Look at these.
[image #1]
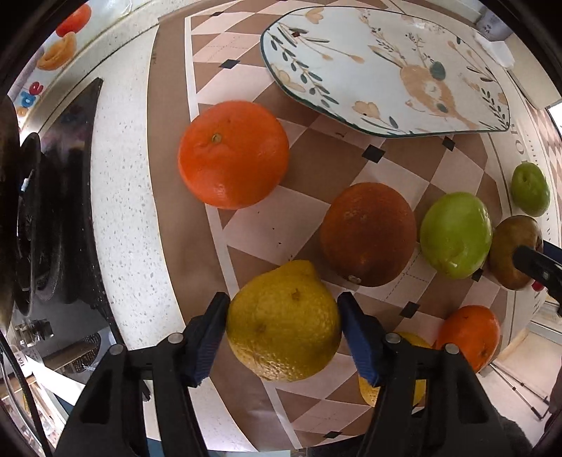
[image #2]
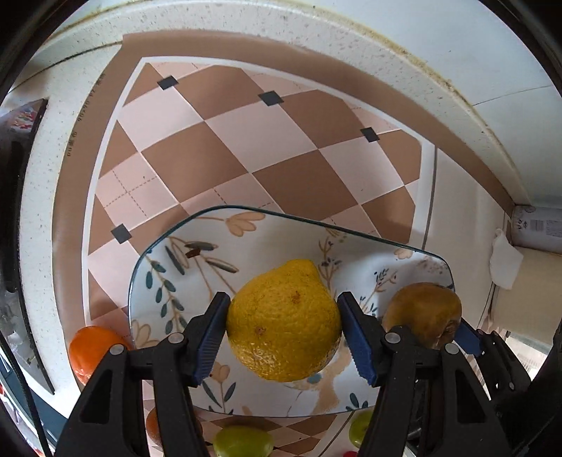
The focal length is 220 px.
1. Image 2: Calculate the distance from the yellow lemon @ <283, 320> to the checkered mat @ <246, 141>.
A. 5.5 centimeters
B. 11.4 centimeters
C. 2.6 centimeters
B
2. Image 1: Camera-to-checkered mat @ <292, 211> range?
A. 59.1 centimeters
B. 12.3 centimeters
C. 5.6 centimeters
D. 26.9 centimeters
B
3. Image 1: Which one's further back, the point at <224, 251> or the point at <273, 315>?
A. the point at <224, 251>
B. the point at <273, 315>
A
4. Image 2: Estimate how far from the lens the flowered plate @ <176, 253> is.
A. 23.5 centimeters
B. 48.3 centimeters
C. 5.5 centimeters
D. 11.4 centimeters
D
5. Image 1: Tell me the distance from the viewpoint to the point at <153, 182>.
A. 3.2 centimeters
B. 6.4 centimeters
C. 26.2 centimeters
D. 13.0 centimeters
D
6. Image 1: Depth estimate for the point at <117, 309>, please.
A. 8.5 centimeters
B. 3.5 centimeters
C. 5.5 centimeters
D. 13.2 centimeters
D
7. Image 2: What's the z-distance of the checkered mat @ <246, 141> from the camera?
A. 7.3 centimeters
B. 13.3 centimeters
B
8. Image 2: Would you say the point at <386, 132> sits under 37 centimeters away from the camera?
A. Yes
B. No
A
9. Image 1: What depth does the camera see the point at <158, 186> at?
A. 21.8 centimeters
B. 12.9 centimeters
B
